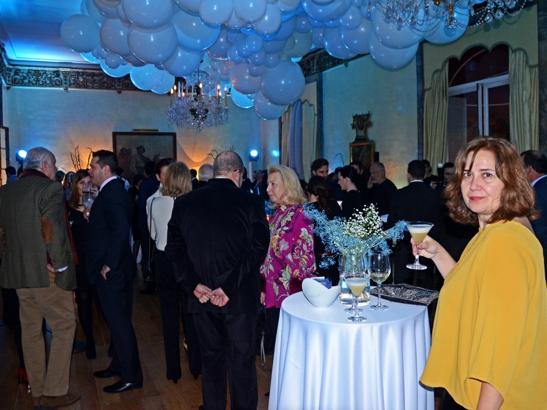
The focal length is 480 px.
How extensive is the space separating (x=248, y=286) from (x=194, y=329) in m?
1.08

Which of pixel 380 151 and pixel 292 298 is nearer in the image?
pixel 292 298

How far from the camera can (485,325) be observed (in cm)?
137

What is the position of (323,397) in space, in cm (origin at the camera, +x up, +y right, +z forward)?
(-86, 22, 215)

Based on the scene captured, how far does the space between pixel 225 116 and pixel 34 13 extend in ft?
15.0

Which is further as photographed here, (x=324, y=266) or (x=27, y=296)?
(x=27, y=296)

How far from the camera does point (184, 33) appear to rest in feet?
15.1

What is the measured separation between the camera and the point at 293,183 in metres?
3.26

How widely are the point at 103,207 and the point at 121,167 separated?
11287 mm

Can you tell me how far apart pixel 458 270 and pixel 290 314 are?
39.2 inches

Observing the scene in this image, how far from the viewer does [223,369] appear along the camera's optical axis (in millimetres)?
2911

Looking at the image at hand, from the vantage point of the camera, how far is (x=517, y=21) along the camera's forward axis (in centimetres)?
702

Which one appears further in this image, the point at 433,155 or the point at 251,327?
the point at 433,155

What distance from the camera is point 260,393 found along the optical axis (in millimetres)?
3460

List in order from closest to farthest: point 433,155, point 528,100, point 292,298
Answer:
1. point 292,298
2. point 528,100
3. point 433,155

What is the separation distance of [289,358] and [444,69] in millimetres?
7468

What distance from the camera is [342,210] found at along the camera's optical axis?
489 centimetres

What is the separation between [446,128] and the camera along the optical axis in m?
8.34

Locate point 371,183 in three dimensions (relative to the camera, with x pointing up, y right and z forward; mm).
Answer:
(320, 1446, 7115)

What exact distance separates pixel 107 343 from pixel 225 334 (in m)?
2.25

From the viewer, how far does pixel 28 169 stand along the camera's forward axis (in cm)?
333

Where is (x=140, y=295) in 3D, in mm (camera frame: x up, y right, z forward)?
(-1184, -1741, 6361)

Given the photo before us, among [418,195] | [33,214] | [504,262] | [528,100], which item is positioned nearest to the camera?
[504,262]
